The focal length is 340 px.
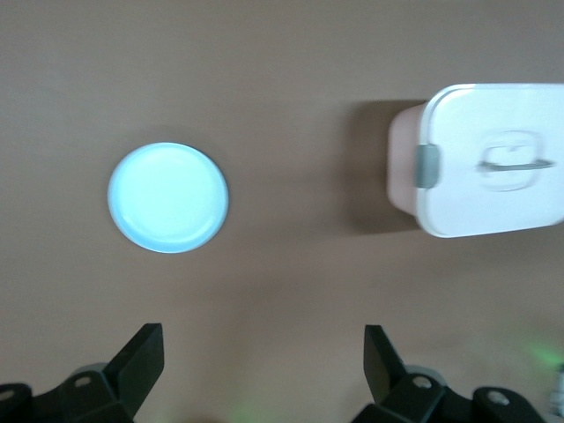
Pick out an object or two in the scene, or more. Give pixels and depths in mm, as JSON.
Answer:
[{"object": "blue plate", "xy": [168, 196], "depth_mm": 580}]

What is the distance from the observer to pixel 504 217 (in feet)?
1.883

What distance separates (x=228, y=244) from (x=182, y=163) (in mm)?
165

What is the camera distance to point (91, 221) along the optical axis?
56.2 centimetres

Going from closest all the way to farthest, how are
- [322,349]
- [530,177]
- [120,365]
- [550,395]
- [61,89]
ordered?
[120,365] < [61,89] < [530,177] < [322,349] < [550,395]

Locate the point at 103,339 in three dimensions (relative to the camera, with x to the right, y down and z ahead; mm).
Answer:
(-324, 223, 606)

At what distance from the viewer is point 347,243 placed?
68.2 centimetres

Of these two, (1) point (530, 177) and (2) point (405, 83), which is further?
(2) point (405, 83)

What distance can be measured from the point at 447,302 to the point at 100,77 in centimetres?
81.4

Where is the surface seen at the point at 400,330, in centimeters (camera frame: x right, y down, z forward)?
(25.8, 25.6, 75.9)

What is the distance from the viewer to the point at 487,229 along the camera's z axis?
572mm

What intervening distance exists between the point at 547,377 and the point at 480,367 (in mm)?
234

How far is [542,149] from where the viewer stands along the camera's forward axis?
56.3 cm

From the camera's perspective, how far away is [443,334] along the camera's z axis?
0.792m

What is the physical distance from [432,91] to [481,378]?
0.711 m

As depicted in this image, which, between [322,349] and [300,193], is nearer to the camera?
[300,193]

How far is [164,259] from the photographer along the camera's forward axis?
0.603m

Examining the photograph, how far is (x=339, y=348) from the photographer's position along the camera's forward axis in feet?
2.397
